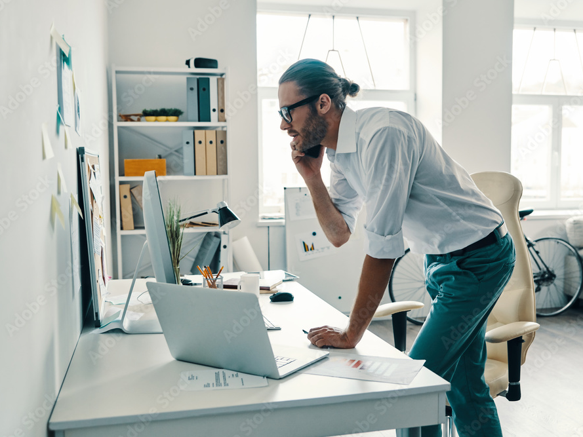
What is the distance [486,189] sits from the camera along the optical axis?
6.40 feet

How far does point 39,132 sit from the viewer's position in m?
0.92

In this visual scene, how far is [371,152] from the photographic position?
1.32 meters

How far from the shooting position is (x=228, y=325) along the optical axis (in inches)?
39.8

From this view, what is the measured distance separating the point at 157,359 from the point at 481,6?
158 inches

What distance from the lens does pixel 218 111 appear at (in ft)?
11.2

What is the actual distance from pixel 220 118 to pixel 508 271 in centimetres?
238

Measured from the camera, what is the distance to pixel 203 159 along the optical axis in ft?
11.2

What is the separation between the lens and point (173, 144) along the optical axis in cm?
371

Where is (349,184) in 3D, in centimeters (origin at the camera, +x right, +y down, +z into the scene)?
(20, -12, 172)

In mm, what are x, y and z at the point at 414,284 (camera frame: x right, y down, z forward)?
(1053, 563, 4356)

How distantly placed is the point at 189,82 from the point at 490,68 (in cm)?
246

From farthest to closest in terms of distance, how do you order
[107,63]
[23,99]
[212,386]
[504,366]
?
1. [107,63]
2. [504,366]
3. [212,386]
4. [23,99]

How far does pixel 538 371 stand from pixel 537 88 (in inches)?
114

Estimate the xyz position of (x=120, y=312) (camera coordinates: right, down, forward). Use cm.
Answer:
(-53, 29, 159)

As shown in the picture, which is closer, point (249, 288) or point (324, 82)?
point (324, 82)

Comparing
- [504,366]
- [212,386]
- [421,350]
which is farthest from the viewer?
[504,366]

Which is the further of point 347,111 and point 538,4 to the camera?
point 538,4

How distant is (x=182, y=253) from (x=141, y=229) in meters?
0.42

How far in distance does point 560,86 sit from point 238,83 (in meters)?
3.17

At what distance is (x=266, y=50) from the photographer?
421cm

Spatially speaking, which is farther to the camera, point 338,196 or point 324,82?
point 338,196

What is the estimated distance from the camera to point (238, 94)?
12.5 ft
